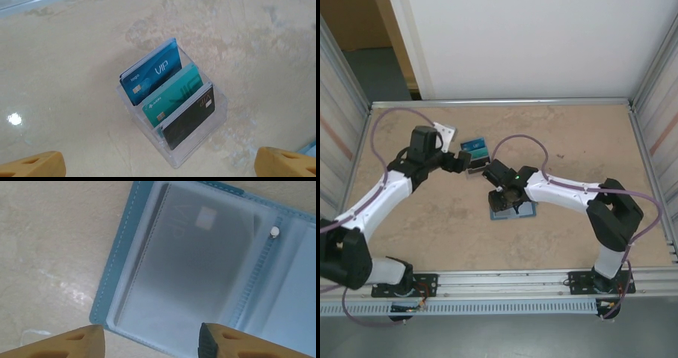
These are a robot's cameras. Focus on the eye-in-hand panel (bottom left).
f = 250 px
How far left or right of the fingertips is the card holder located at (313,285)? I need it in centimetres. right by 8.4
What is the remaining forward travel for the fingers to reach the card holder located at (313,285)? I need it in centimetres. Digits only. 4.1
